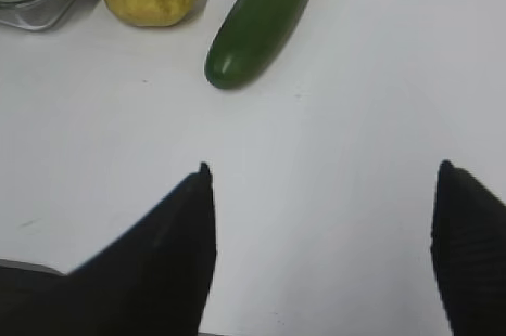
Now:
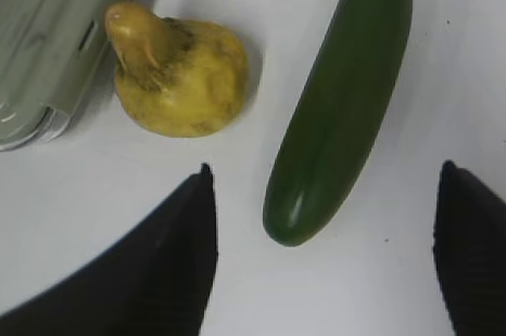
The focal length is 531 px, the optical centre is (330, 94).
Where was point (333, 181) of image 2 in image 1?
[257, 38]
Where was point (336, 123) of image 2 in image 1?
[260, 3]
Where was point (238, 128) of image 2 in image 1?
[187, 32]
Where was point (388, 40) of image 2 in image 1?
out of view
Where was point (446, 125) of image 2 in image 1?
[341, 30]
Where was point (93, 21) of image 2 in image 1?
out of view
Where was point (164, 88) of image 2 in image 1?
out of view
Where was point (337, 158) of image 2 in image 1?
[260, 24]
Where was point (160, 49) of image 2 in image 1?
out of view
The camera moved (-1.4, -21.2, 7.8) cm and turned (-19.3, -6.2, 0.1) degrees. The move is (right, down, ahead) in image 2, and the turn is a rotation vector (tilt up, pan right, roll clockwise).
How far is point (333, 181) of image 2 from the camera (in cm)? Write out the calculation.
In image 1: (257, 38)
Lens distortion: small
Corrected for the turn = (257, 38) rotated by (19.3, 6.2, -0.1) degrees = (311, -156)
Shift in y = -156 - 181 = -337 px
Pixels from centre = -156 - 94 = -250 px
Depth = (focal length * move down - pixels from centre * move ahead) / shift = (531 * (-21.2) - (-250) * 7.8) / (-337) = (-11257.2 - (-1950)) / (-337) = -9307.2 / (-337) = 27.6 cm
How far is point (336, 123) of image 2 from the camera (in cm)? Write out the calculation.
In image 1: (260, 3)
Lens distortion: small
Corrected for the turn = (260, 3) rotated by (19.3, 6.2, -0.1) degrees = (313, -199)
Shift in y = -199 - 123 = -322 px
Pixels from centre = -199 - 94 = -293 px
Depth = (focal length * move down - pixels from centre * move ahead) / shift = (531 * (-21.2) - (-293) * 7.8) / (-322) = (-11257.2 - (-2285.4)) / (-322) = -8971.8 / (-322) = 27.9 cm
